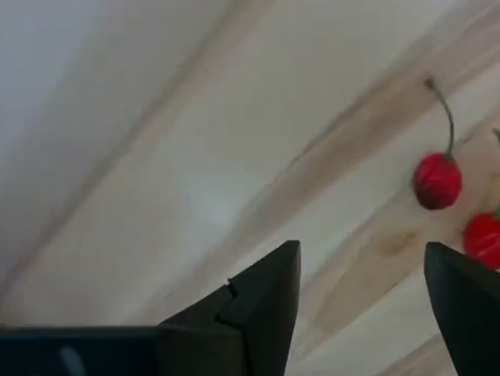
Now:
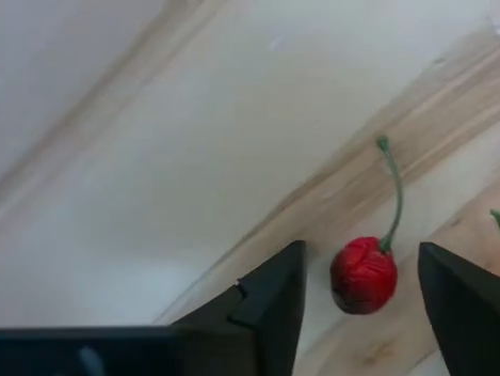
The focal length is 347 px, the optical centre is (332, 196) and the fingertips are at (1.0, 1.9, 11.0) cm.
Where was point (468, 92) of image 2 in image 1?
[479, 32]
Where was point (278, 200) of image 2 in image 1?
[330, 122]
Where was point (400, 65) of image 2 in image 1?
[423, 12]
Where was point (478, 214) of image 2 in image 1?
[485, 131]
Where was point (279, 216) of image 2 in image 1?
[330, 135]
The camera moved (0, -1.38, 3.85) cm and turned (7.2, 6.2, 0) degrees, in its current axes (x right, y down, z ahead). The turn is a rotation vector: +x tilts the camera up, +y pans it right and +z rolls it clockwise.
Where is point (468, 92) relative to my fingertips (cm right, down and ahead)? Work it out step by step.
Same point in image 1: (479, 32)
Lens distortion: small
Without the rotation = (479, 32) rotated by (-7.2, -6.2, 0) degrees = (431, 88)
Shift in x = 431 − 468 = -37 px
Pixels from centre = 431 − 332 = 99 px
Depth = (focal length × move right − pixels from centre × move ahead) ÷ shift = (347 × 0 − 99 × 3.85) ÷ (-37) = (0 − 381.15) ÷ (-37) = -381.15 ÷ (-37) = 10.3 cm
Right of the camera = (x − centre x) × depth ÷ focal length = (468 − 332) × 10.3 ÷ 347 = 4.0 cm
Down from the camera = (y − centre y) × depth ÷ focal length = (92 − 196) × 10.3 ÷ 347 = -3.1 cm
Offset = (right, down, depth) − fingertips = (4.0, -3.1, 10.3) − (1.0, 1.9, 11.0) = (3.0, -5.0, -0.7) cm
Between the fingers? no
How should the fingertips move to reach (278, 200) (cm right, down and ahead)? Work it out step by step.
Same point in image 1: (330, 122)
Lens distortion: small
Without the rotation = (330, 122) rotated by (-7.2, -6.2, 0) degrees = (293, 166)
Shift in y = 166 − 200 = -34 px
Pixels from centre = 166 − 196 = -30 px
Depth = (focal length × move down − pixels from centre × move ahead) ÷ shift = (347 × (-1.38) − (-30) × 3.85) ÷ (-34) = (-478.86 − (-115.5)) ÷ (-34) = -363.36 ÷ (-34) = 10.7 cm
Right of the camera = (x − centre x) × depth ÷ focal length = (278 − 332) × 10.7 ÷ 347 = -1.7 cm
Down from the camera = (y − centre y) × depth ÷ focal length = (200 − 196) × 10.7 ÷ 347 = 0.1 cm
Offset = (right, down, depth) − fingertips = (-1.7, 0.1, 10.7) − (1.0, 1.9, 11.0) = (-2.7, -1.8, -0.3) cm
Between the fingers? maybe
